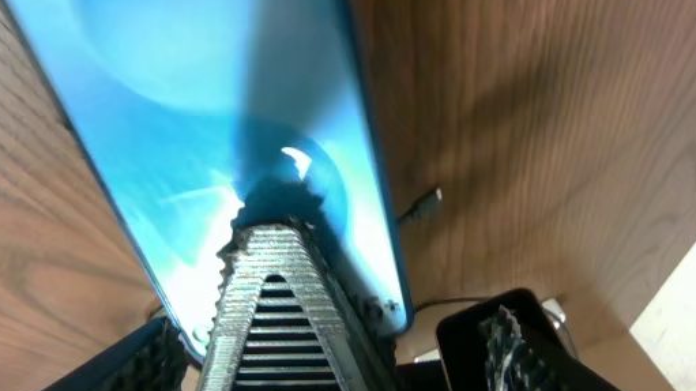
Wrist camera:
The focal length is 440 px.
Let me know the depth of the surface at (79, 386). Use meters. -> 0.06 meters.
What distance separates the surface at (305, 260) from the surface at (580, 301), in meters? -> 0.65 meters.
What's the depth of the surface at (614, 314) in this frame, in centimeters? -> 78 centimeters.
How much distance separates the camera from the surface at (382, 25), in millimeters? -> 198 millimeters.
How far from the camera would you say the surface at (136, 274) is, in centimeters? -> 28 centimeters.
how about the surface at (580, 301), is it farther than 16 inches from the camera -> Yes.
